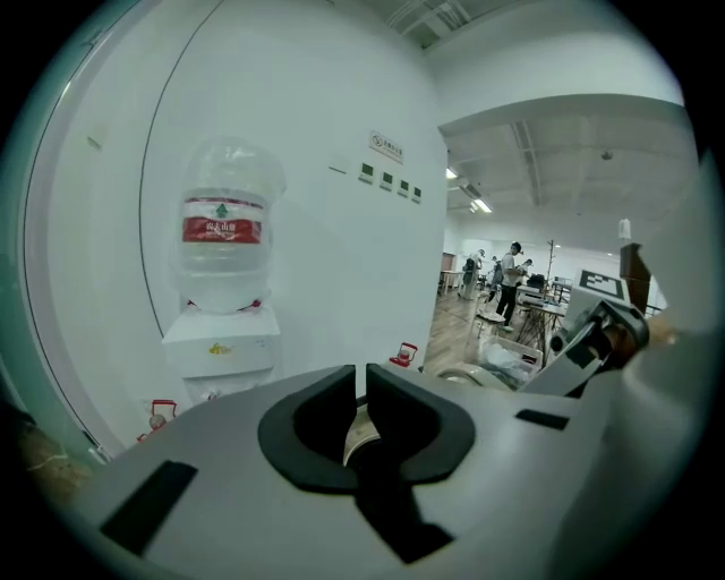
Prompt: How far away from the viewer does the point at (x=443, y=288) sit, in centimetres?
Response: Approximately 464.0 centimetres.

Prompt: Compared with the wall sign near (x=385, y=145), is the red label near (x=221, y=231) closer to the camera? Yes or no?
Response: Yes.

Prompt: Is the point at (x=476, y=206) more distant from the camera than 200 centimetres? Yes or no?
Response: Yes.

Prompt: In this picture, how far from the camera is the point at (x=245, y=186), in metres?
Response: Approximately 0.310 metres.

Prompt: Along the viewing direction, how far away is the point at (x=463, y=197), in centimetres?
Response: Approximately 344.6 centimetres.

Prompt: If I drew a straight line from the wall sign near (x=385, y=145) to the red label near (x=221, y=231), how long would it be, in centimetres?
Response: Approximately 87.5 centimetres.

